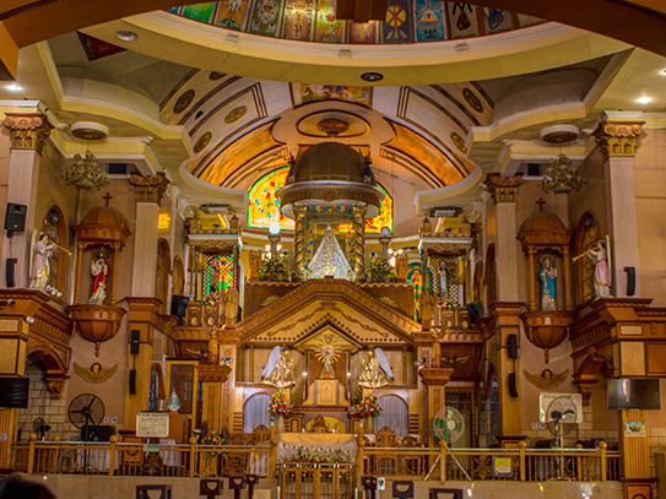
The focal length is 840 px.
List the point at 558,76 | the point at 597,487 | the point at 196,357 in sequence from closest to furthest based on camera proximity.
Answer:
the point at 597,487 → the point at 558,76 → the point at 196,357

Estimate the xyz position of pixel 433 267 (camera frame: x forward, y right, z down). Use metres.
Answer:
(28.91, 3.46, 0.63)

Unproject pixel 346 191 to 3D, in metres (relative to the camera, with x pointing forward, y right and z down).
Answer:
(28.70, 0.46, -1.97)

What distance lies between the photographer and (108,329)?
2097 cm

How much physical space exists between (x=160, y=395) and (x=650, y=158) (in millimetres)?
13980

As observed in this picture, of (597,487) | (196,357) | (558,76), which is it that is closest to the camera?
(597,487)

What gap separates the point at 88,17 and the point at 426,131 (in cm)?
1951

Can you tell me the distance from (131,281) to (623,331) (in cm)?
1212

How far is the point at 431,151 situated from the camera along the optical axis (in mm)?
27415

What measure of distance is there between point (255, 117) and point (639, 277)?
13.5 meters

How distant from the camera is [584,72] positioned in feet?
62.7

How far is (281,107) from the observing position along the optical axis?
89.0 feet

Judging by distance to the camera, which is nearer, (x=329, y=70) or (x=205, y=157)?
(x=329, y=70)

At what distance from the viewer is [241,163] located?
99.5 feet

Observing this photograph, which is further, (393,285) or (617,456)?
(393,285)

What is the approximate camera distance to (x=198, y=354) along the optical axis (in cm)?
2498

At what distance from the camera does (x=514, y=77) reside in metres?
20.4

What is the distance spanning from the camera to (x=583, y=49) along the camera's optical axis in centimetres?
1694

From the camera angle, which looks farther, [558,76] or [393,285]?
[393,285]

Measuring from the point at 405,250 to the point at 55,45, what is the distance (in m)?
18.9

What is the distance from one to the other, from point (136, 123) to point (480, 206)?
36.4 ft

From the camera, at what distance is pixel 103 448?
1695 cm

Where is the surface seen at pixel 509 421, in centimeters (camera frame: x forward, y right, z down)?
(2054, 432, 420)
